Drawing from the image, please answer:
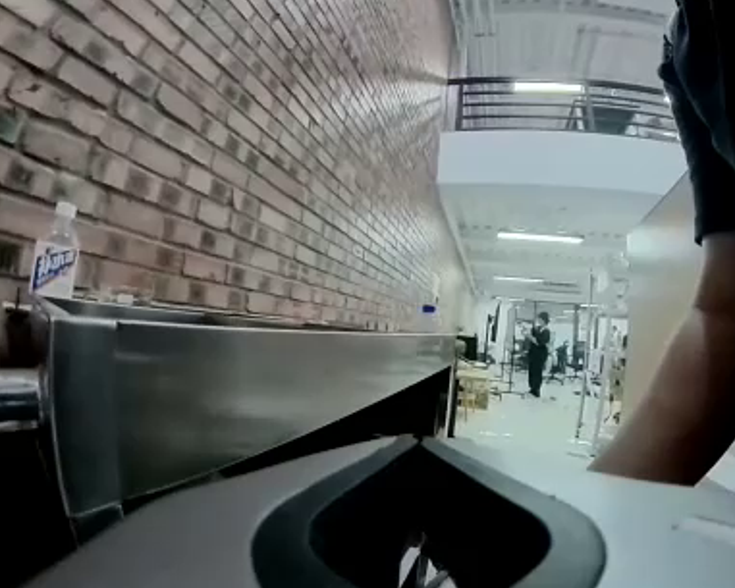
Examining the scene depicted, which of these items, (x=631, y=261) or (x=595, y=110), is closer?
(x=631, y=261)

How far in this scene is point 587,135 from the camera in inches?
84.89

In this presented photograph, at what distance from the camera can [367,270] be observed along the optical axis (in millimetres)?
1465

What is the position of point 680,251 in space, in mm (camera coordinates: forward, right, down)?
(822, 1319, -194)

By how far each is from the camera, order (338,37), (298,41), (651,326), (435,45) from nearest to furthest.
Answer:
(298,41) → (338,37) → (651,326) → (435,45)

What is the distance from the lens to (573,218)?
286.2cm

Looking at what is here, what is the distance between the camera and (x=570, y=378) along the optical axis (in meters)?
4.017

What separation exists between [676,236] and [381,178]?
4.870 ft

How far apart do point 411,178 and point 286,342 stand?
81.20 inches

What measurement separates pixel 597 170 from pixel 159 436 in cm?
322.3

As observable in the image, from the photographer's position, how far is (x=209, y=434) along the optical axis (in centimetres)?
13.8

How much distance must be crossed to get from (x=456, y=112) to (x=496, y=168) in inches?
39.01

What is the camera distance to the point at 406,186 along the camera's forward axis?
6.282 ft

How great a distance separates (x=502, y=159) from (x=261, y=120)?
2.510 m

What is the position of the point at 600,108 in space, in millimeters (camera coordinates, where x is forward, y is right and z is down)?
(2277, 2486, -2101)

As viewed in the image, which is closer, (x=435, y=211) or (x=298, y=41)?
(x=298, y=41)

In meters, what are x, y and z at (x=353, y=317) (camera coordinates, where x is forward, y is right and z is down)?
(1.367, -0.065, 0.108)

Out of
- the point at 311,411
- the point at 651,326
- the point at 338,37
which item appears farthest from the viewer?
the point at 651,326

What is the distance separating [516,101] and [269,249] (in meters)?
3.434

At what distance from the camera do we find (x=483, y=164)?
256.2 cm

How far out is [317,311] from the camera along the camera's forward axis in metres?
1.085

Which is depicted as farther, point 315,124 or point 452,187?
point 452,187

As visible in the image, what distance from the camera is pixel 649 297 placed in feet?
3.707
